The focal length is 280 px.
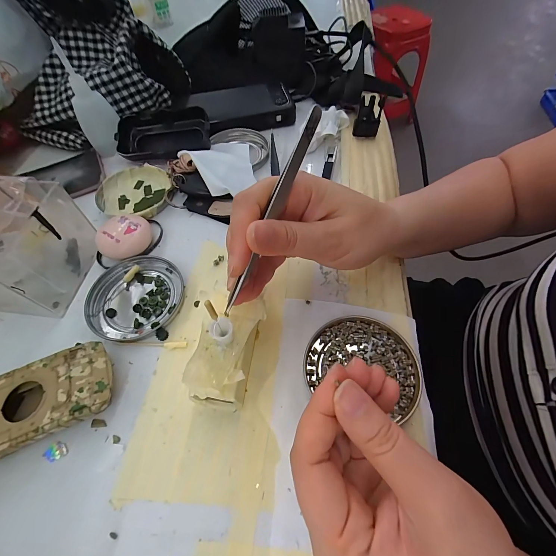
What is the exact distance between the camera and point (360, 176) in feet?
1.018

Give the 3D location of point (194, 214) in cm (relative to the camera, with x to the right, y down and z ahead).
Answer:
(-8.7, -6.7, 29.4)

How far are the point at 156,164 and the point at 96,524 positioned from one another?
1.077 feet

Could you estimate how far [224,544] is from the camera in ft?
0.526

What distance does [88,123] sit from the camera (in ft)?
1.049

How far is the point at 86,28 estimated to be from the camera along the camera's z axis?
0.330 meters

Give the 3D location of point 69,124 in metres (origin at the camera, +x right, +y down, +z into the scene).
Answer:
(-0.258, -0.191, 0.347)

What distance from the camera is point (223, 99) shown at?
0.365m

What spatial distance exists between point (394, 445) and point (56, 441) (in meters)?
0.216

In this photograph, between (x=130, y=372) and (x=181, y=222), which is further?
(x=181, y=222)

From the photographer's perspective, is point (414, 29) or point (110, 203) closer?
point (110, 203)

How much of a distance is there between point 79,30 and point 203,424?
450 mm

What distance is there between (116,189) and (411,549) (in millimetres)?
370

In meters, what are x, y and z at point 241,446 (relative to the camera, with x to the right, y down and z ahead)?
(-0.024, 0.112, 0.186)

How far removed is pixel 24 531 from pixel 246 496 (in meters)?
0.134

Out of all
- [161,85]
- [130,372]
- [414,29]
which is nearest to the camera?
[130,372]

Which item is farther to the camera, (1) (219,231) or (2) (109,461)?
(1) (219,231)

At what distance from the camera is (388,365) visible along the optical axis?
203 mm

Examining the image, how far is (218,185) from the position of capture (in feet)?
0.929

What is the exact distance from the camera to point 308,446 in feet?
0.400

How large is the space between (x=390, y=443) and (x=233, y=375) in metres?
0.090

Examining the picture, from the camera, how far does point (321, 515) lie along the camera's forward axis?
0.369ft

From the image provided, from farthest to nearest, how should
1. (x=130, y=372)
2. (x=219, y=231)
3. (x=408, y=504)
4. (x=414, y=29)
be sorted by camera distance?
(x=414, y=29) → (x=219, y=231) → (x=130, y=372) → (x=408, y=504)
